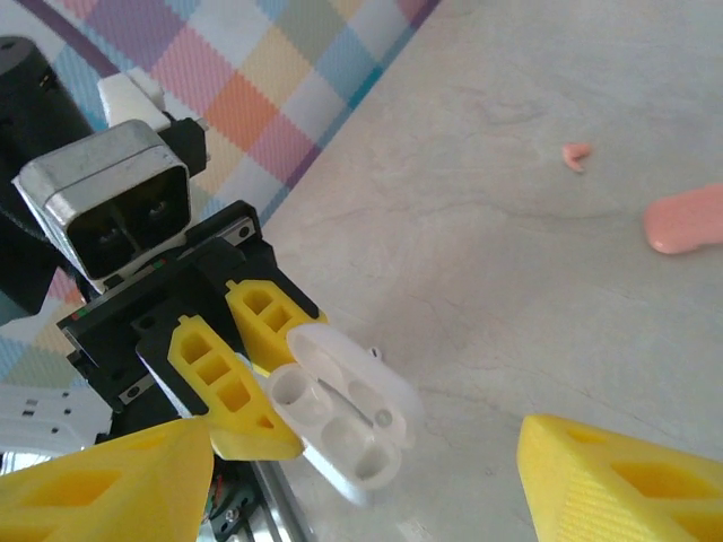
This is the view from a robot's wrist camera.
1. Which is farther from the robot gripper's fingertips: the white case seen at <345, 419>, or the pink case seen at <686, 218>?
pink case
2. Which way, closer to the camera or farther from it, must the pink earbud seen at <576, 154> be carried to arrive at the white case seen at <345, 419>?
closer
3. quick one: does the white case seen at <345, 419> move right or left to get to the pink earbud seen at <576, 154>?
right
4. To be placed on the pink earbud seen at <576, 154>, does the white case seen at <345, 419> have to go down or up in the frame?
up
